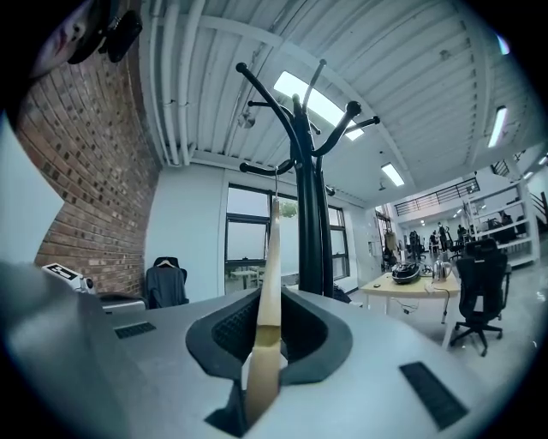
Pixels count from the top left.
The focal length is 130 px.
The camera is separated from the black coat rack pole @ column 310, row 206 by 0.7 ft.
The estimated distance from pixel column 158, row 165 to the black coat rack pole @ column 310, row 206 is 7.7 ft.
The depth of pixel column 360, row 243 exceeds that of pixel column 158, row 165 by 6.1 ft.
